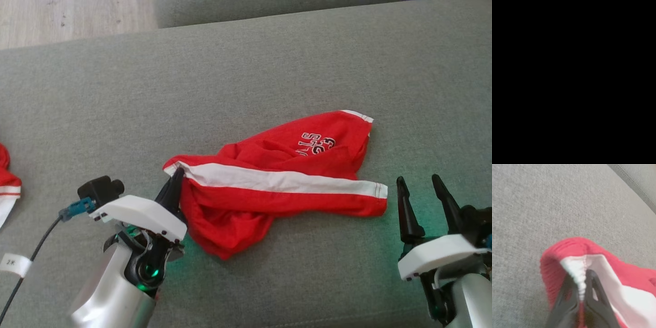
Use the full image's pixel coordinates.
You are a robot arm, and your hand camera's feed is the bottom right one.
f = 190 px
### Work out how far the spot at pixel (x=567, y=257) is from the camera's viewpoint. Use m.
Depth: 0.09 m.

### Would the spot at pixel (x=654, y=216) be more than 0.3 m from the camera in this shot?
Yes

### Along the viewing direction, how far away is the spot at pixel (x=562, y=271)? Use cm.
It's 10 cm away.

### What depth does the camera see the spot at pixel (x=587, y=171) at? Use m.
Roughly 0.25 m.

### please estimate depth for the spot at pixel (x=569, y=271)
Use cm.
9 cm.

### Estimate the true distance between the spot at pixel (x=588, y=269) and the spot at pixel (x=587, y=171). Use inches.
It comes to 7 in.

